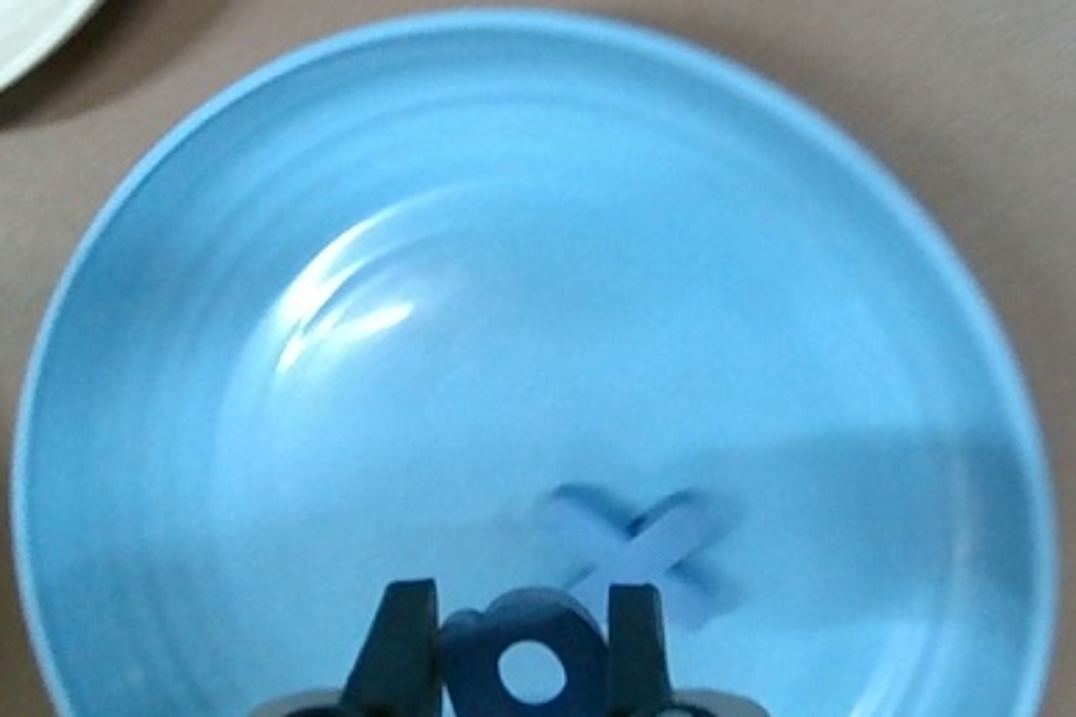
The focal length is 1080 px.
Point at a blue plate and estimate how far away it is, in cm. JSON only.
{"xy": [485, 290], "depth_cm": 21.4}
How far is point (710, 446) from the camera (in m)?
0.208
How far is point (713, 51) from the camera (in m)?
0.206
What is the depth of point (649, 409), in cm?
21.0
